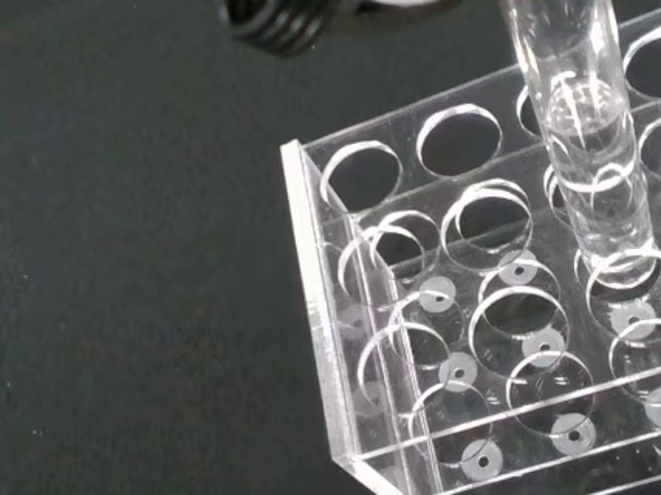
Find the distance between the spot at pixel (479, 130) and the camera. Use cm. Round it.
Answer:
29 centimeters
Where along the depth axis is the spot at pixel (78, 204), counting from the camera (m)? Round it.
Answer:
0.34 meters
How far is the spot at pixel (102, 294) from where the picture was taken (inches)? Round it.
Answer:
13 inches
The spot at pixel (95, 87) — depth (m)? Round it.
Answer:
0.37 meters
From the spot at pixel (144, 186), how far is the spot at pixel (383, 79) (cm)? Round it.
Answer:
9 centimeters
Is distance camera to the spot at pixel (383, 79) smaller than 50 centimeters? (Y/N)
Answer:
Y
